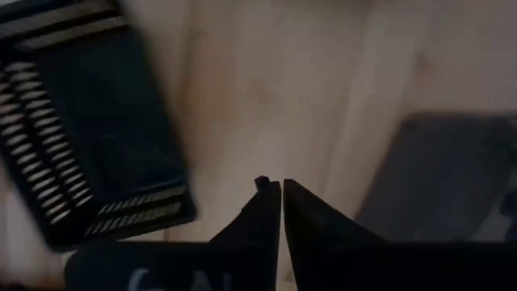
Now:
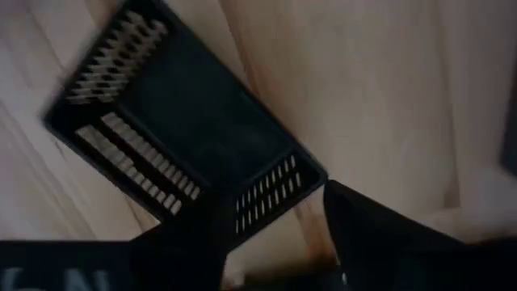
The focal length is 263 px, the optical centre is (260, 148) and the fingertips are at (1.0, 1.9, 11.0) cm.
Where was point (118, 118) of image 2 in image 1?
[36, 72]
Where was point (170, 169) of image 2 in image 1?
[60, 145]
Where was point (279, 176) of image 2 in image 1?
[161, 198]
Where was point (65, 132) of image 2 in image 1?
out of view
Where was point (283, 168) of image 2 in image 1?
[167, 192]
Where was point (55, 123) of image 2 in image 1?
out of view
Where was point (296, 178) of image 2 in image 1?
[174, 205]
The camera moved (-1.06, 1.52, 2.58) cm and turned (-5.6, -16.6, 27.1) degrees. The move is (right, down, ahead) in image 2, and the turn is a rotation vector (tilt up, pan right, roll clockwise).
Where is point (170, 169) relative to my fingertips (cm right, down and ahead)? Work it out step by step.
In image 1: (60, 145)
Lens distortion: small, but the parallax is too slight for a reliable depth
Depth by eye: about 20.4 cm
Right of the camera = (x - centre x) * depth / focal length = (170 - 260) * 20.4 / 263 = -7.0 cm
Down from the camera = (y - centre y) * depth / focal length = (169 - 148) * 20.4 / 263 = 1.6 cm
From the fingertips = (right, down, depth) - fingertips = (-7.0, 1.6, 20.4) - (1.0, 1.9, 11.0) = (-8.0, -0.3, 9.4) cm
Would closing now pinch that exact spot? no
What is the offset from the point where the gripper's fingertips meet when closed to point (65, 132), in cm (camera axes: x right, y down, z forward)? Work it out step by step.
In image 1: out of view, so can't triangulate
Depth by eye: about 15.5 cm
Right of the camera: about -11.7 cm
Down from the camera: about -1.0 cm
From the fingertips = (right, down, depth) - fingertips = (-11.7, -1.0, 15.5) - (1.0, 1.9, 11.0) = (-12.7, -2.9, 4.5) cm
Would closing now pinch that exact spot? no
